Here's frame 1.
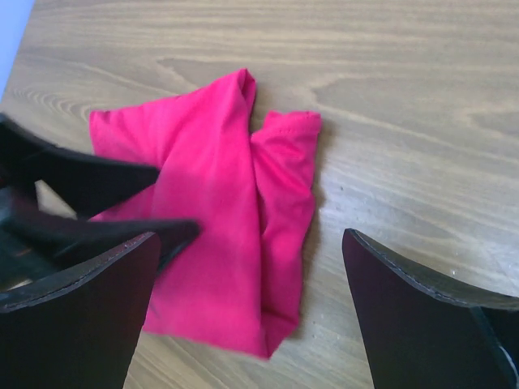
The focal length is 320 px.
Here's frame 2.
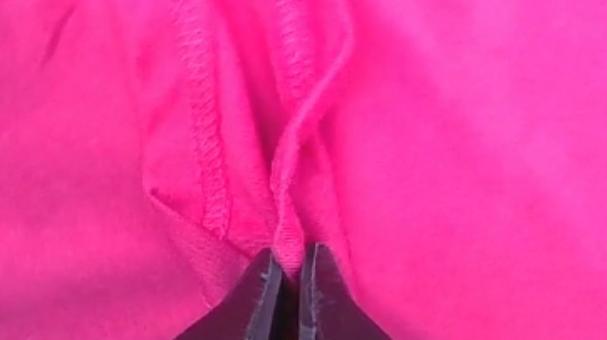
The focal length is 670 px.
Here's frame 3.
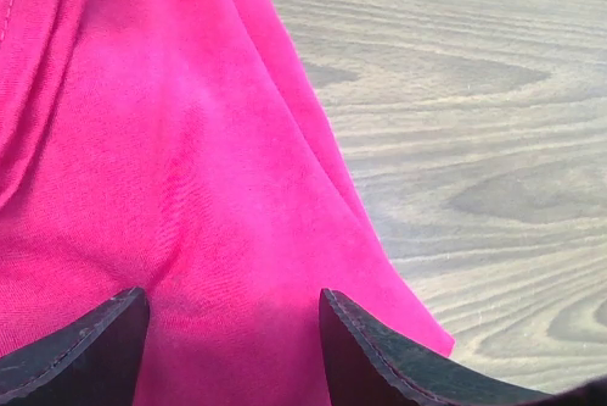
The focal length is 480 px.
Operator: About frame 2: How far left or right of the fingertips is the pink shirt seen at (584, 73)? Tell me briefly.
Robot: 7.3 centimeters right, roughly.
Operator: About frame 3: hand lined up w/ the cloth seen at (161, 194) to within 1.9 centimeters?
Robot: No.
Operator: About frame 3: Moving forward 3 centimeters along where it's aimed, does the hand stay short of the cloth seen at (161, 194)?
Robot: No.
